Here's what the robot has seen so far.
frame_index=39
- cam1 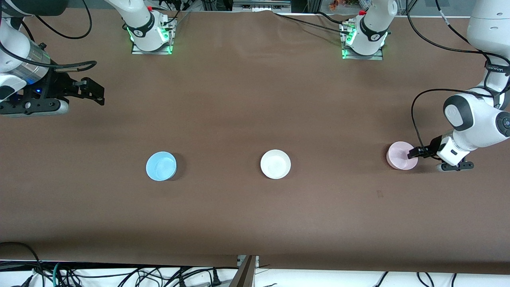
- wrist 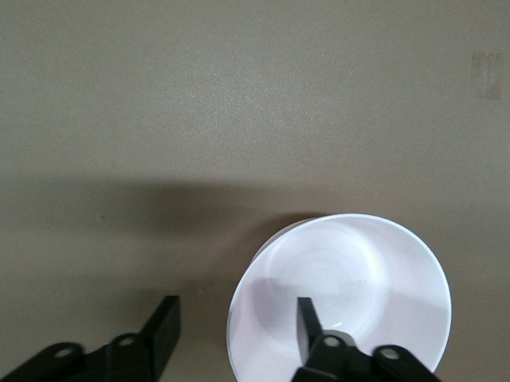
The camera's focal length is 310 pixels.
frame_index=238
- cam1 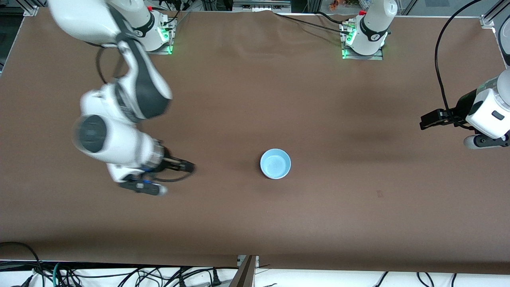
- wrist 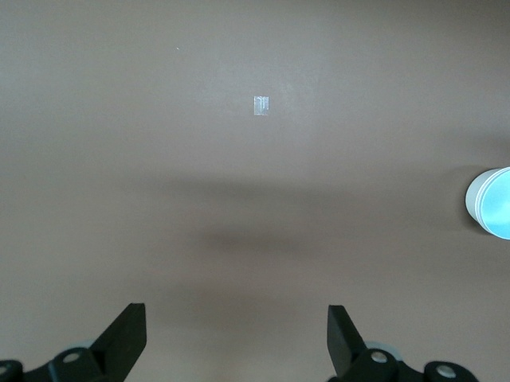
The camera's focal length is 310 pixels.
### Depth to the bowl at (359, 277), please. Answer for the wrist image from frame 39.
19.7 centimeters.

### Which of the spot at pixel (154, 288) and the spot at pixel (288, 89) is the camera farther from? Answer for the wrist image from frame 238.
The spot at pixel (154, 288).

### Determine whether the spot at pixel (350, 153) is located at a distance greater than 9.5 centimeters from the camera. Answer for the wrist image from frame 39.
Yes.

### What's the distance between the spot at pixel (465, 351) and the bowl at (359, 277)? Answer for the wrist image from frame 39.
10.3 centimeters.

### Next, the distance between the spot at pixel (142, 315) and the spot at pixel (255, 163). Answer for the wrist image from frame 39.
11.4 centimeters.

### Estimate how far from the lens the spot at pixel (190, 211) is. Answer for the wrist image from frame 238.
55.3 centimeters.

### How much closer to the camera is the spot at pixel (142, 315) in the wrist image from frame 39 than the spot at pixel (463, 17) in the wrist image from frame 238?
29.4 centimeters.

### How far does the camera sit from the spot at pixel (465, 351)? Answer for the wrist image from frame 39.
21.8 centimeters.

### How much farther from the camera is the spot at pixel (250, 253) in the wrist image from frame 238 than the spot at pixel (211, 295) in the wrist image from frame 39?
37.9 centimeters.

